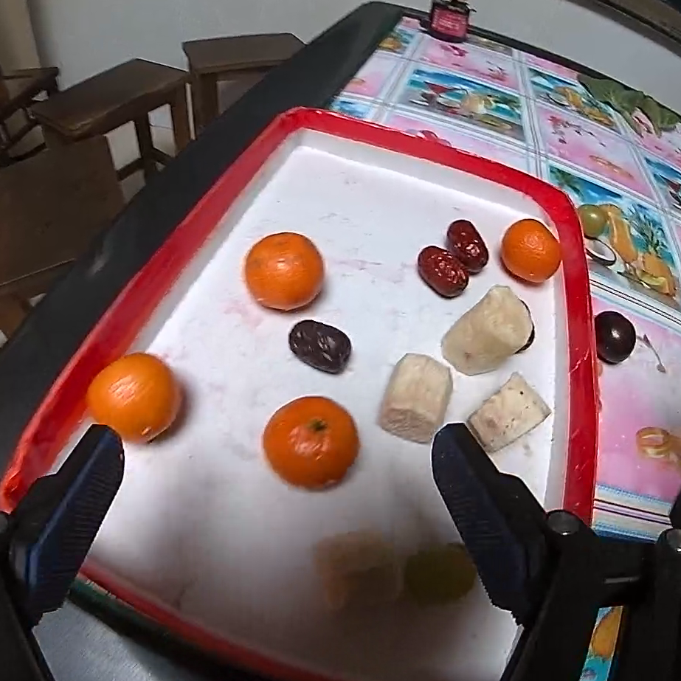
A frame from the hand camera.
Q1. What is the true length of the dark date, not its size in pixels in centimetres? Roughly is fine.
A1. About 3 cm.

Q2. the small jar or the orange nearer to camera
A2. The orange is closer to the camera.

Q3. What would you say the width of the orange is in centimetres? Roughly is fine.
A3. About 4 cm.

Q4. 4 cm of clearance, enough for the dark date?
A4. Yes.

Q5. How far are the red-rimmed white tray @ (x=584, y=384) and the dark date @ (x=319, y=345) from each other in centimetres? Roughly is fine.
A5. Somewhere around 13 cm.

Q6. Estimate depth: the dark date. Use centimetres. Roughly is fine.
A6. I'd estimate 19 cm.

